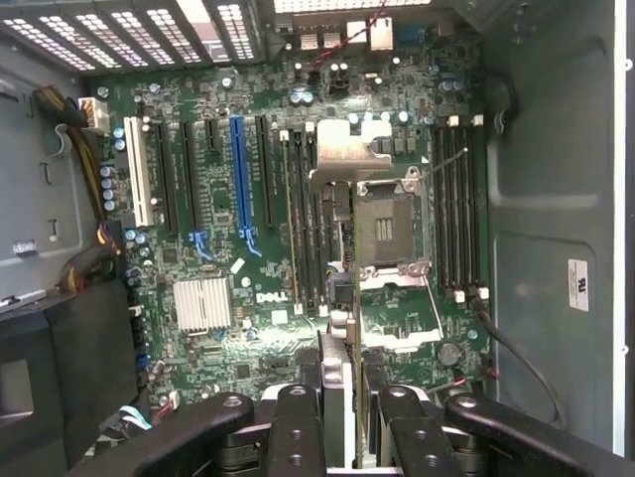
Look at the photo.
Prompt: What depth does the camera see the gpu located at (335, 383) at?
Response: 0.125 m

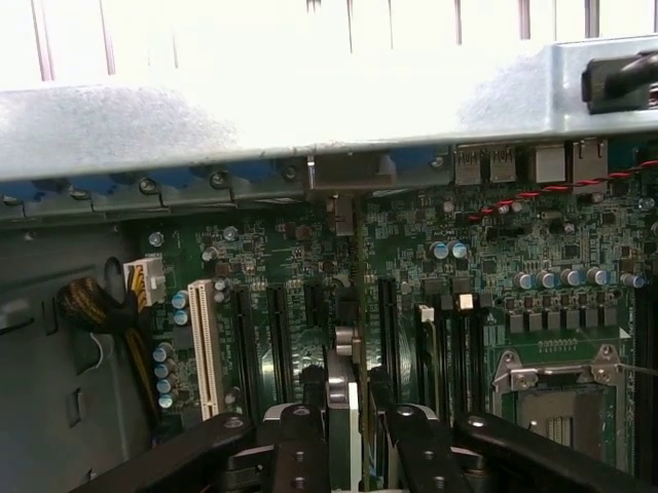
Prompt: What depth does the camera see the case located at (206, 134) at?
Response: 0.072 m

